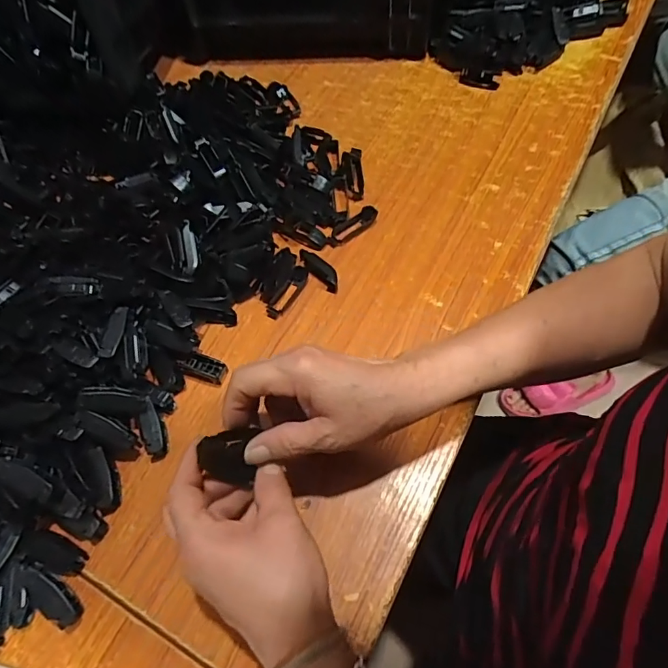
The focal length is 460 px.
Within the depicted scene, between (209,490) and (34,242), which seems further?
(34,242)

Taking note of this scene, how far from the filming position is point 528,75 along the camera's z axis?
0.57 m

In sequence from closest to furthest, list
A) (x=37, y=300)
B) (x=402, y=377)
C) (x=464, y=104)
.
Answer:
(x=402, y=377) → (x=37, y=300) → (x=464, y=104)

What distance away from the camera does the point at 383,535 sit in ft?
1.09

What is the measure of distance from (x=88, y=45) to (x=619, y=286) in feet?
1.77

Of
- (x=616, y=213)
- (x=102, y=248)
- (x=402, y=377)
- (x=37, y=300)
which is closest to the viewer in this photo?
(x=402, y=377)

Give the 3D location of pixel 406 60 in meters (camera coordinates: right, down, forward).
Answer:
(0.093, -0.346, 0.607)

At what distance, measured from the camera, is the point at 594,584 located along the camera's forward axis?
0.23 m

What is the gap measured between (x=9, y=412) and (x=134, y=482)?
0.11 metres

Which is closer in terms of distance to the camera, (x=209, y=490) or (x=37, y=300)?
(x=209, y=490)

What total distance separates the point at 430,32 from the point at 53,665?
2.402 feet

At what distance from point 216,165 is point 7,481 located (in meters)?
0.35

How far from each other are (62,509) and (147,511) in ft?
0.19

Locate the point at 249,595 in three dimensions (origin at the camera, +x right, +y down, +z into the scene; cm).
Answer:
(-4.6, 14.3, 24.3)

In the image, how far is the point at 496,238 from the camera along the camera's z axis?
1.498 feet

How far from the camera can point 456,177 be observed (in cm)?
50.0

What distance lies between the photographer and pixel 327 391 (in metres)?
0.29

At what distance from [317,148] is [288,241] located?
0.13 meters

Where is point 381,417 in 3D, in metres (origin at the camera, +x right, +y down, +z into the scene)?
(0.030, 0.053, 0.289)

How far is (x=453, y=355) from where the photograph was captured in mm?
311

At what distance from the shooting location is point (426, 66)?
1.963 feet

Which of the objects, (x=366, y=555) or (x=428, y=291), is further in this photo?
(x=428, y=291)

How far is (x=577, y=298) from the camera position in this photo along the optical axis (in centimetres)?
32.7
